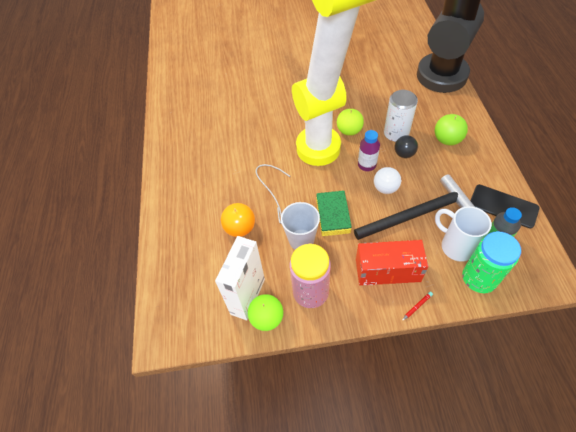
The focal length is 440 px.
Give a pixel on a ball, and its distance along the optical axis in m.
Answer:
(387, 180), 1.006 m

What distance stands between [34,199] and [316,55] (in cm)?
168.4

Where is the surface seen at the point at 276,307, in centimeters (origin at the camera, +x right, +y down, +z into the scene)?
(-2.3, 17.6, 85.2)

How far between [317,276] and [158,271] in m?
0.388

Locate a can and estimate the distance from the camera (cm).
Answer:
(399,114), 106.1 cm

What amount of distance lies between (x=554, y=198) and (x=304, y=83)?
1417mm

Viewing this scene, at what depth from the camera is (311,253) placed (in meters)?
0.813

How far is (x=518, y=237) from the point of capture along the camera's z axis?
0.972 meters

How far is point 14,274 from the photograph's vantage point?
178.7 centimetres

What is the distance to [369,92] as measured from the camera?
4.102ft

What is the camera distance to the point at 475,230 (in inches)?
37.02

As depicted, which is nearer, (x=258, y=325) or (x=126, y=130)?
(x=258, y=325)

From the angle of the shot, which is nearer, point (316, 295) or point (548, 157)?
point (316, 295)

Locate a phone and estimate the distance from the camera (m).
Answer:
[502,202], 1.014 m

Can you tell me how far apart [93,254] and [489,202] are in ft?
4.971

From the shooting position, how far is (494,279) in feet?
2.764

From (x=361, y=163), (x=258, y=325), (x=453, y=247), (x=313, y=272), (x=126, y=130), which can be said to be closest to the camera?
(x=313, y=272)

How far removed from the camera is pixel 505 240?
32.14 inches

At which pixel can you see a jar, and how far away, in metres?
[310,275], 0.789 metres

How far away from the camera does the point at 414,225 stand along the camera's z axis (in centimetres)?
100.4

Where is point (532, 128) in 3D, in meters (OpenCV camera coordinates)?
(1.146, -0.410, 2.064)
